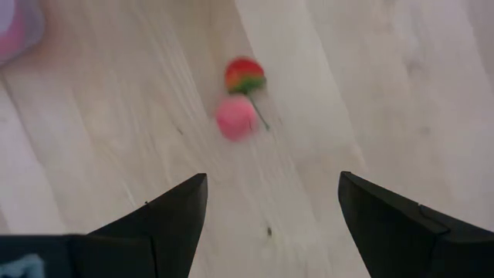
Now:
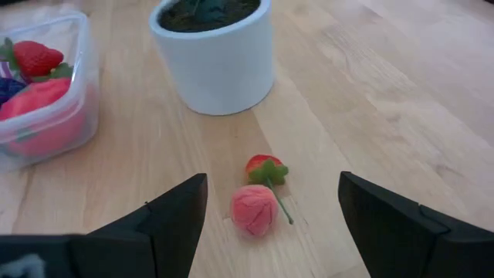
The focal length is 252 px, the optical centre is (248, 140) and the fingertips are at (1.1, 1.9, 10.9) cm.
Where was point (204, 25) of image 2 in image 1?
out of view
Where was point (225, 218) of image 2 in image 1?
[210, 117]
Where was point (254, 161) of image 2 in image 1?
[234, 73]
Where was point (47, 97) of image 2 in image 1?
out of view
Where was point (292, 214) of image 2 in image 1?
[269, 116]
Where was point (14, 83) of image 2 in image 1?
out of view
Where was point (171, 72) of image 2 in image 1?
out of view
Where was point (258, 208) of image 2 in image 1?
[239, 124]
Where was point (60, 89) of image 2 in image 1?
out of view
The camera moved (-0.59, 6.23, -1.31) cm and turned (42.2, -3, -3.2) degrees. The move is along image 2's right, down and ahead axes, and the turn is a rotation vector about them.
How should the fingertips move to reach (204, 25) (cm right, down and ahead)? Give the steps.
Same point in image 1: out of view, so can't triangulate
Depth by eye ~ 17.9 cm
Right of the camera = (x - centre x) * depth / focal length = (204 - 248) * 17.9 / 252 = -3.1 cm
Down from the camera = (y - centre y) * depth / focal length = (25 - 140) * 17.9 / 252 = -8.2 cm
From the fingertips = (right, down, depth) - fingertips = (-3.1, -8.2, 17.9) - (1.1, 1.9, 10.9) = (-4.2, -10.1, 7.0) cm
Is that point where the fingertips would close? no
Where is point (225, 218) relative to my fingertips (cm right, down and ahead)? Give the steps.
Same point in image 1: (210, 117)
Lens distortion: small
With the camera's turn undone = (210, 117) rotated by (-42.2, 3, 3.2) degrees = (212, 326)
Shift in y = 326 - 218 = 108 px
Pixels from centre = 326 - 140 = 186 px
Depth = (focal length * move down - pixels from centre * move ahead) / shift = (252 * 6.23 - 186 * (-1.31)) / 108 = (1569.96 - (-243.66)) / 108 = 1813.62 / 108 = 16.8 cm
Right of the camera = (x - centre x) * depth / focal length = (225 - 248) * 16.8 / 252 = -1.5 cm
Down from the camera = (y - centre y) * depth / focal length = (218 - 140) * 16.8 / 252 = 5.2 cm
From the fingertips = (right, down, depth) - fingertips = (-1.5, 5.2, 16.8) - (1.1, 1.9, 10.9) = (-2.6, 3.3, 5.9) cm
Is that point where the fingertips would close? no
